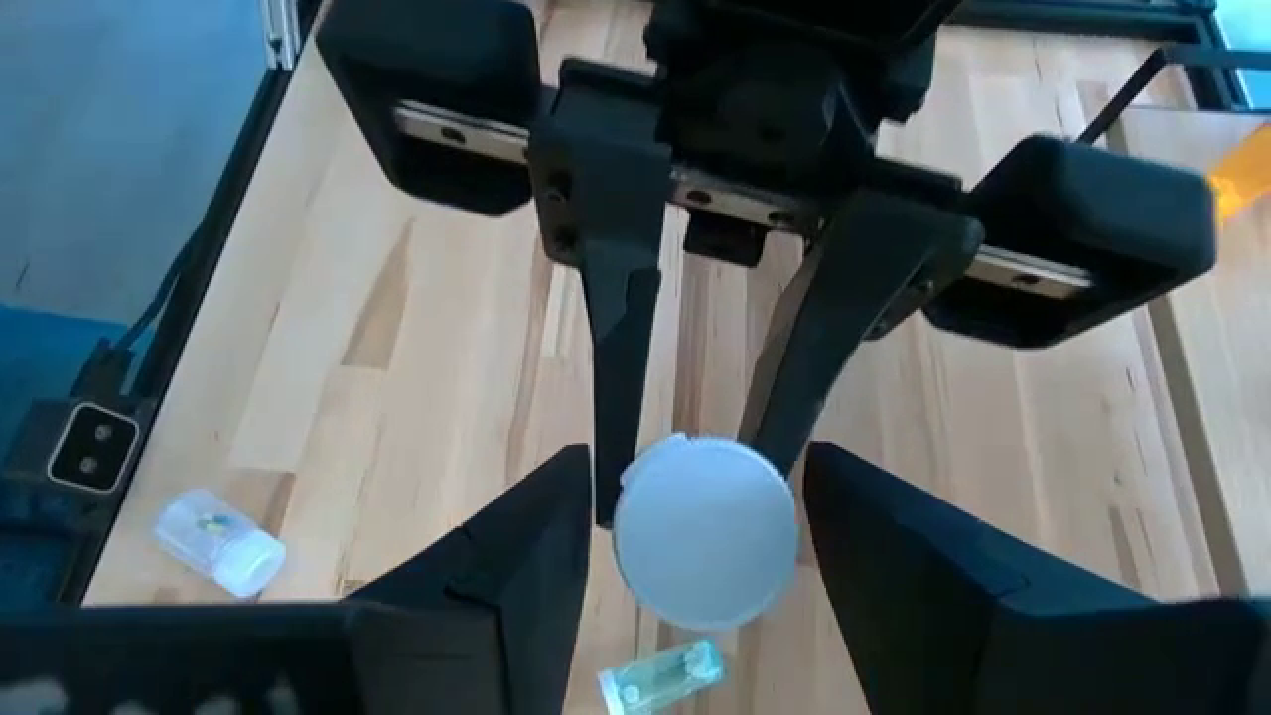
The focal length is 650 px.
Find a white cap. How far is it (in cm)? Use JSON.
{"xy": [704, 517], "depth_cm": 9.2}
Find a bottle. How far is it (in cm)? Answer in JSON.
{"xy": [209, 535], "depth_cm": 34.4}
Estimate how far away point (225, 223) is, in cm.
44.4
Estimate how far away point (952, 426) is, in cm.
40.3
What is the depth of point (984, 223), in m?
0.148
